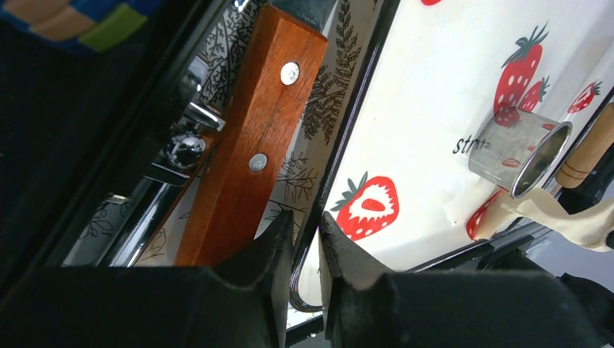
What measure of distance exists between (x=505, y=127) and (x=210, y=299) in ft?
0.742

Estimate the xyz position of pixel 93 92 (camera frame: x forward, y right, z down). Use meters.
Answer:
(0.047, -0.033, -0.013)

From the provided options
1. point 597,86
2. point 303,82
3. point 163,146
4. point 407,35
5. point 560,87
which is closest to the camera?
point 163,146

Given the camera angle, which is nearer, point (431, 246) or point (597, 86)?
point (431, 246)

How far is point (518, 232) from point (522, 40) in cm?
41.4

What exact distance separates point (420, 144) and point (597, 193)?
493 mm

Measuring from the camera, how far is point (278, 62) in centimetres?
9.0

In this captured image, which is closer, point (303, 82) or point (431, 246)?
point (303, 82)

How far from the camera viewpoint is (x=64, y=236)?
57mm

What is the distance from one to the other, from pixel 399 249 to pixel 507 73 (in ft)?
0.455

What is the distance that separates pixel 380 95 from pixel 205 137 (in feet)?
0.298

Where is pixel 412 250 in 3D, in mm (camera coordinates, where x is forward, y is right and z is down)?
(251, 84, 59)

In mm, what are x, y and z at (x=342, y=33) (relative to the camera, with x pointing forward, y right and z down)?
(113, 12, -52)

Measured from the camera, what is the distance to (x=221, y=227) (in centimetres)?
10.6

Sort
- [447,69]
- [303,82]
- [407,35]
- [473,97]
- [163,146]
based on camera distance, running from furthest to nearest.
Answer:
1. [473,97]
2. [447,69]
3. [407,35]
4. [303,82]
5. [163,146]

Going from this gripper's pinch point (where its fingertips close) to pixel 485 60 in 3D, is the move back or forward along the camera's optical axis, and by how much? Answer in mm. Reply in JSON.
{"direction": "forward", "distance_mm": 21}

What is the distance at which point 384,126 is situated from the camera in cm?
15.1

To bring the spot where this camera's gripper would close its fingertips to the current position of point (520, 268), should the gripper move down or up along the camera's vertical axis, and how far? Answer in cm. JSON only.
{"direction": "down", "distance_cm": 11.9}

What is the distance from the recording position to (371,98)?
0.136 meters

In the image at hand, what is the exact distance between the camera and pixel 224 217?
0.105m

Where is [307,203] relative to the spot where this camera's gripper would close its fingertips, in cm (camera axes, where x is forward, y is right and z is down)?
(0.1, 0.2, -0.6)

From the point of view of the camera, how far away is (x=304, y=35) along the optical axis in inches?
3.58

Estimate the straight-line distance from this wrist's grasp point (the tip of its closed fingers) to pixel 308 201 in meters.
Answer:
0.007

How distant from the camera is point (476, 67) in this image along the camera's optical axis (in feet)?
0.553

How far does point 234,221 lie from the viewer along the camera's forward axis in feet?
0.357

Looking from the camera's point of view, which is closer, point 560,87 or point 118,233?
point 118,233

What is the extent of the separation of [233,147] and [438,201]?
182 mm
